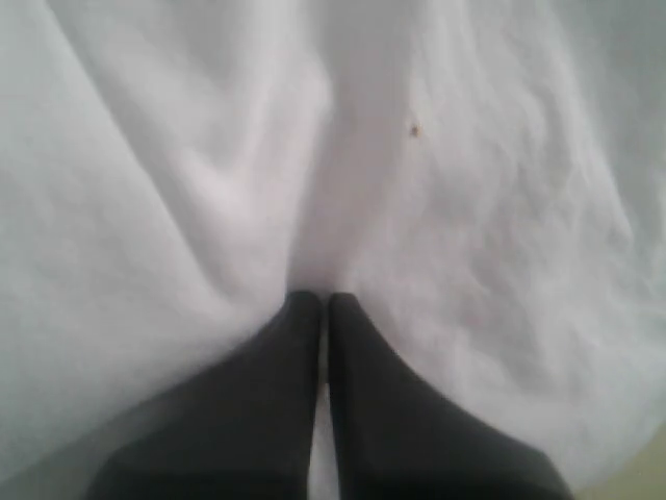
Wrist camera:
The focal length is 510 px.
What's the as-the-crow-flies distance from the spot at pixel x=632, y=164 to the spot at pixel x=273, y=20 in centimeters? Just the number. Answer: 12.8
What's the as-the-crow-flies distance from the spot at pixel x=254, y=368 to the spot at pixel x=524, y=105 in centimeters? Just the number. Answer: 11.0
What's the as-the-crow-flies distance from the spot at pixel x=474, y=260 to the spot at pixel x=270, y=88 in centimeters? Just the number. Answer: 7.6
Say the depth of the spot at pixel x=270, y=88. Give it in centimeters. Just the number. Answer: 11.5
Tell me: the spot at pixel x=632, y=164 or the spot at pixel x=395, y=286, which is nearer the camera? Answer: spot at pixel x=395, y=286
